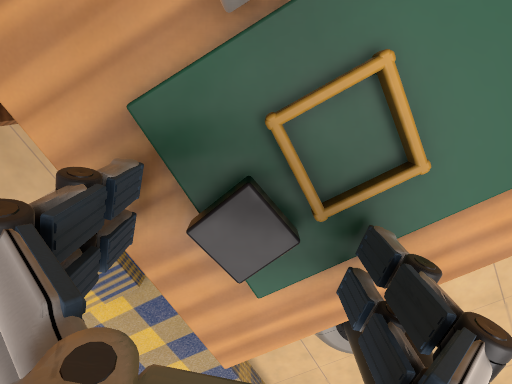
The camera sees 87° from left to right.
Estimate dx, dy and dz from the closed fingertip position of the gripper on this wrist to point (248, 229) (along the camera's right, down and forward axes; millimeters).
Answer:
(0, -3, -5)

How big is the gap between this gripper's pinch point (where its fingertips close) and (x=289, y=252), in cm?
3.3

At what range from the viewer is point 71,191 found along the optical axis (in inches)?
3.53

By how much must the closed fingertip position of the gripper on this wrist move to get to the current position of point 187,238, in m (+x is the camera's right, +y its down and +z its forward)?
(-0.040, 0.007, 0.023)

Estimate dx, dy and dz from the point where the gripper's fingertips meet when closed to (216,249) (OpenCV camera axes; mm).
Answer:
(-18, 9, -1)

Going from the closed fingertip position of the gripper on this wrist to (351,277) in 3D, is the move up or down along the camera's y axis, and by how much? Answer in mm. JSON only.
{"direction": "down", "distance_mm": 24}

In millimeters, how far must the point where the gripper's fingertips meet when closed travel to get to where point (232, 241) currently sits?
10

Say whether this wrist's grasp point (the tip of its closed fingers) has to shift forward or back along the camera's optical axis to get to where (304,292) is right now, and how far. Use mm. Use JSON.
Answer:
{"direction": "forward", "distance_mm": 38}

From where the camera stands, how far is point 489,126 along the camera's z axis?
0.452 ft

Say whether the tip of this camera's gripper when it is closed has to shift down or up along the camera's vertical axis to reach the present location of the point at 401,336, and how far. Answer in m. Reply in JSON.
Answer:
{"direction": "down", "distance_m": 0.038}

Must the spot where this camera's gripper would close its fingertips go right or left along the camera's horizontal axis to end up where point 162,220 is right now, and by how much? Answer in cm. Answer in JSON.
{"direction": "left", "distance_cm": 5.4}

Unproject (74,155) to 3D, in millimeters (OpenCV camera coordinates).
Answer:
(-102, -20, 151)

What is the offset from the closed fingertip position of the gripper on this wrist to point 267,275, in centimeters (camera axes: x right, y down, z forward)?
(1.1, 3.0, 2.3)

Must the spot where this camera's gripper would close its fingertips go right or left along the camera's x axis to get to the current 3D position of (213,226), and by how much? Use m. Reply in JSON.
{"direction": "left", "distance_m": 0.019}

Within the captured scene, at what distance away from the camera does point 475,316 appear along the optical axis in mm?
89

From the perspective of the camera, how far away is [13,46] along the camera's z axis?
0.132m

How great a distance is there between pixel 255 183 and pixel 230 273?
53 mm

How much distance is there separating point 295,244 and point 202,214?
0.053 meters

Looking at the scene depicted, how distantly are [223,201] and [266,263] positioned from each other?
0.043 m

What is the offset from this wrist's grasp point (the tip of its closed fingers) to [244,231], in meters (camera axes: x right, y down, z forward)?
(-0.002, -0.002, -0.005)
